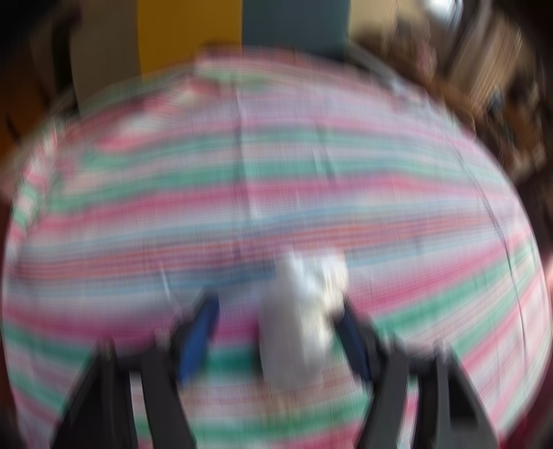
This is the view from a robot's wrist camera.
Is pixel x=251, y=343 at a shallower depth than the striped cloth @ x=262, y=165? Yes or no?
Yes

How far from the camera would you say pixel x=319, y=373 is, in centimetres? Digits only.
8.1

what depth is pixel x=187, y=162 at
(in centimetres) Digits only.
15.9

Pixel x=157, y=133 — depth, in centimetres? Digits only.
17.6

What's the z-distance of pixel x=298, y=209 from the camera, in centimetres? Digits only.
14.8

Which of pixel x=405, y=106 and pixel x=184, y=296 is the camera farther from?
pixel x=405, y=106

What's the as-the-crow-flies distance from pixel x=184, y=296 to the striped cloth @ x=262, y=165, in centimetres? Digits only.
11.4

